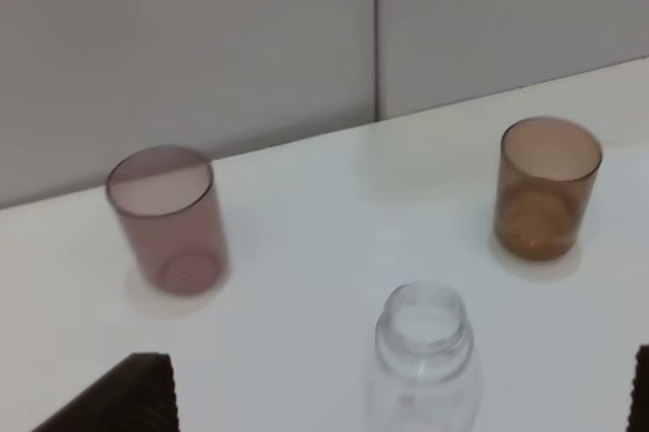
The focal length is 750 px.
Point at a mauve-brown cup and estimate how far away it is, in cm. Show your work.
Position in the image: (166, 219)
Endpoints: (152, 148), (181, 296)
Apparent span = √((181 − 152)² + (296 − 148)²) = 151 px
Actual span ≈ 10.3 cm
Depth = focal length × actual span / apparent span = 750 × 10.3 / 151 = 51.2 cm
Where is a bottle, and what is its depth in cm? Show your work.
Position in the image: (422, 378)
Endpoints: (366, 381), (483, 385)
Apparent span = √((483 − 366)² + (385 − 381)²) = 117 px
Actual span ≈ 7.3 cm
Depth = focal length × actual span / apparent span = 750 × 7.3 / 117 = 46.8 cm
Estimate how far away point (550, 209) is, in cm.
50.6
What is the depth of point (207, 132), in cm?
63.3
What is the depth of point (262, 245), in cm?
55.9
